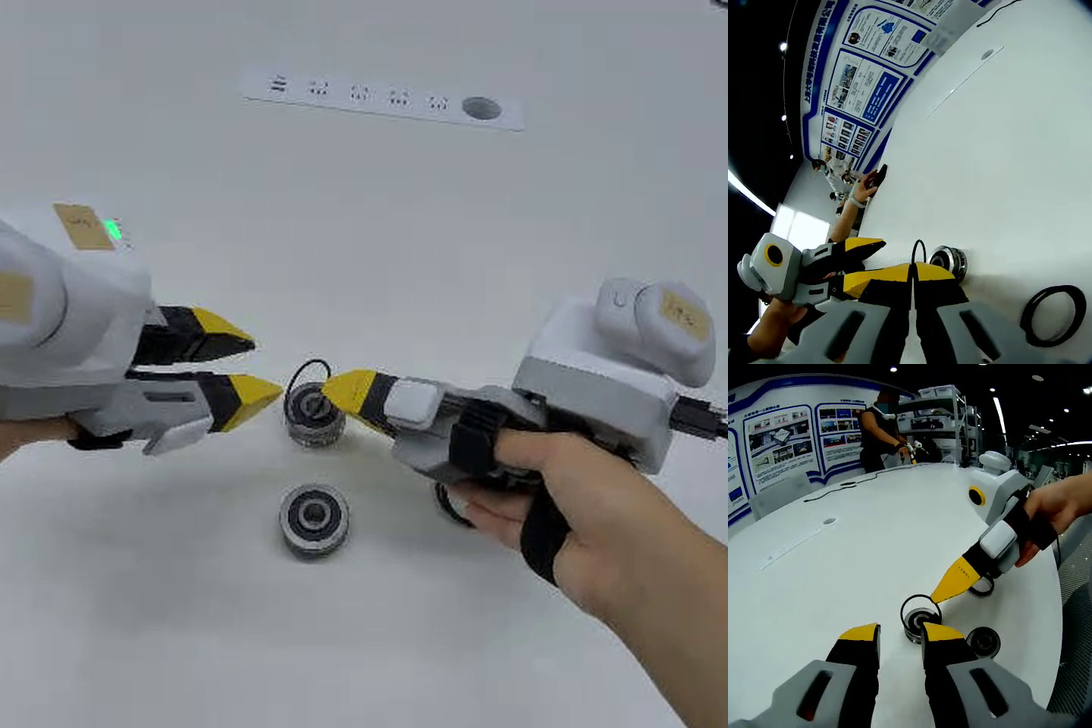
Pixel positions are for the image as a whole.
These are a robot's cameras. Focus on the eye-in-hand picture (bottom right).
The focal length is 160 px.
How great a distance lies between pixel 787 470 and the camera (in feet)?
4.54

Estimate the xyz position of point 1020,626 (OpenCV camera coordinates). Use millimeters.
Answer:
(152, 105, 157)

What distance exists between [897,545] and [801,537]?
28.5 centimetres

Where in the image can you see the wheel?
(920,622)

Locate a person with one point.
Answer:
(880, 427)

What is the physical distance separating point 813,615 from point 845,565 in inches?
4.45

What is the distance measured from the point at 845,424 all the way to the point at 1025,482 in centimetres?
263.4

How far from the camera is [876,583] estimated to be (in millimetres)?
239

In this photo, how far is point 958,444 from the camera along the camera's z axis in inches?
73.21

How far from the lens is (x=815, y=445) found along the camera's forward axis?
1.56 m

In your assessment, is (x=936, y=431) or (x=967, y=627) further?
(x=936, y=431)

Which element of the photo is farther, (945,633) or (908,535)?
(908,535)

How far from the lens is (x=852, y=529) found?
0.39m

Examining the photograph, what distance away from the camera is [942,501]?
0.52 m

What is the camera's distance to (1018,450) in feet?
12.83

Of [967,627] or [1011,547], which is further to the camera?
[967,627]

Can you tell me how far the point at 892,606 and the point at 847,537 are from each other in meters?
0.22

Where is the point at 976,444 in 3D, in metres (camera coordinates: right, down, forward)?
(1.516, -2.213, 2.800)

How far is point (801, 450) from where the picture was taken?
1.43 m
